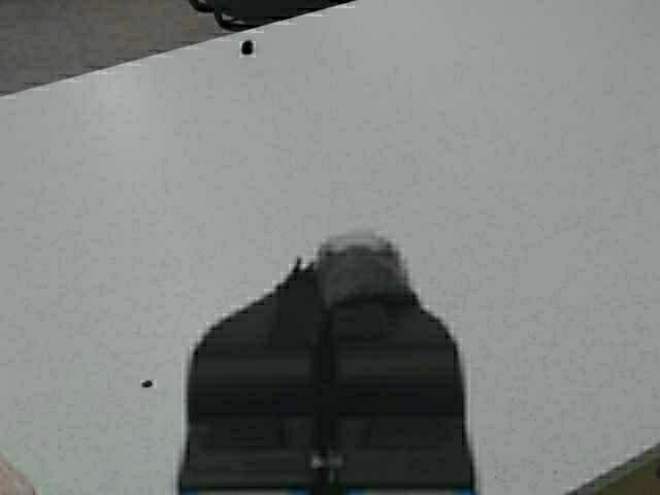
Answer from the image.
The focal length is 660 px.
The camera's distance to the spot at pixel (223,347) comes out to 120 mm.
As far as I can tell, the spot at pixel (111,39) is 2949 mm from the camera.
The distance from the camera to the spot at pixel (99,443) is 564 mm.
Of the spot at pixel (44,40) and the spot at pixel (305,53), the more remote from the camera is the spot at pixel (44,40).
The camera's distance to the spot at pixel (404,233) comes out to 737 mm.
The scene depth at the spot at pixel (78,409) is 590 mm.
